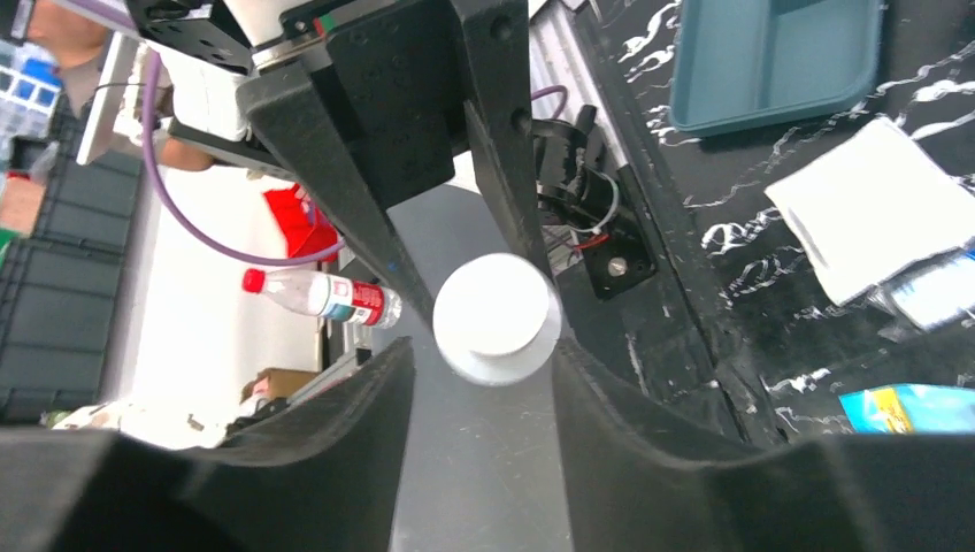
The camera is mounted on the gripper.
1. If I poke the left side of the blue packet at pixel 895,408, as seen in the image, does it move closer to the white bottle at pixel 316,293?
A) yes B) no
B
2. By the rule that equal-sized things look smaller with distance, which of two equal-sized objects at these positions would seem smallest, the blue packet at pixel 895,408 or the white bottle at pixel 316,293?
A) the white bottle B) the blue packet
A
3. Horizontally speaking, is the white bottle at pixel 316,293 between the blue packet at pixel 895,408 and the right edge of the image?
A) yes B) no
B
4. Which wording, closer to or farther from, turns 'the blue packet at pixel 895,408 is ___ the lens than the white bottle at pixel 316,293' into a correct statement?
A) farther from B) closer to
B
